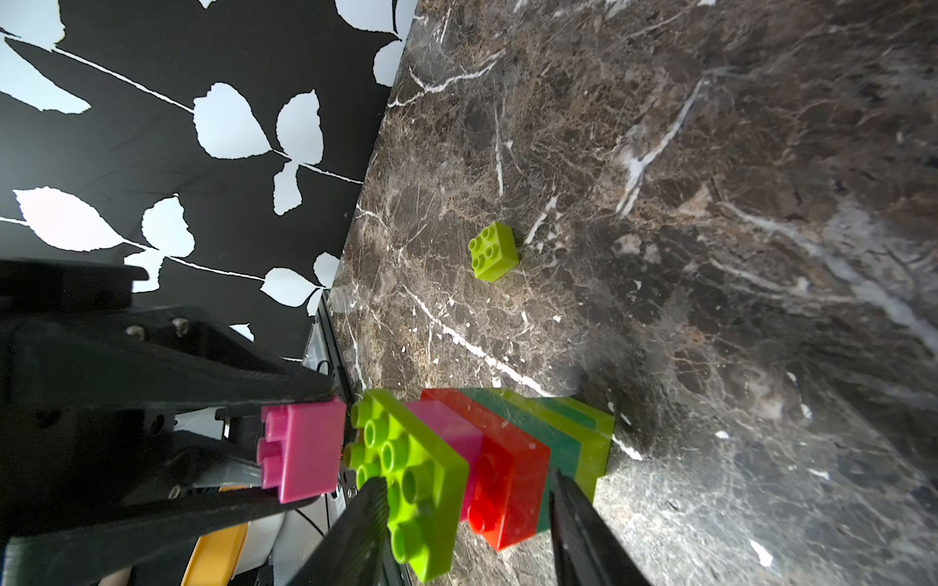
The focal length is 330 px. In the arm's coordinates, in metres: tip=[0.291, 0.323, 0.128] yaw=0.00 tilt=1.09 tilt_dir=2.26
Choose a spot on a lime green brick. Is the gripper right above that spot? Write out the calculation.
Lime green brick: pixel (398, 450)
Where the gripper would land: (467, 489)
Error right in the image ≈ -0.021 m
Error up in the image ≈ 0.008 m
Image right, in the arm's axes = (cos(yaw), sin(yaw)) = (cos(0.00), sin(0.00)) = (1.000, 0.000)
Image up, in the arm's axes = (-sin(yaw), cos(yaw)) = (0.000, 1.000)
Move = error right × image right + error up × image up = -0.021 × (1.000, 0.000) + 0.008 × (0.000, 1.000) = (-0.021, 0.008) m
Target = tip + move = (0.291, 0.323) + (-0.021, 0.008) = (0.270, 0.331) m
Distance to move = √((-0.021)² + 0.008²) = 0.022 m
Lined up (within 0.02 m)? 0.022 ≥ 0.02, so no
